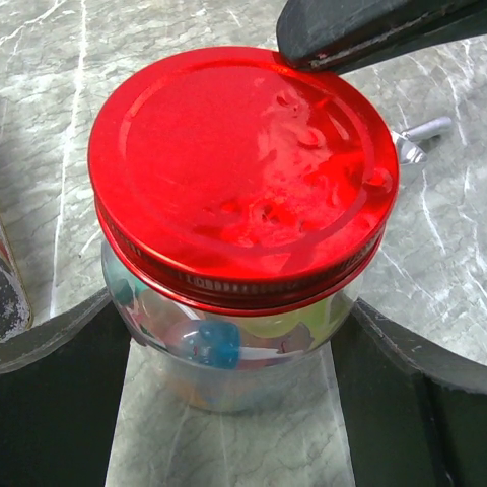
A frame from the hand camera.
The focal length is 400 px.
State the distance between the gripper fingertips and the red lid.
Answer: About 7.9 cm
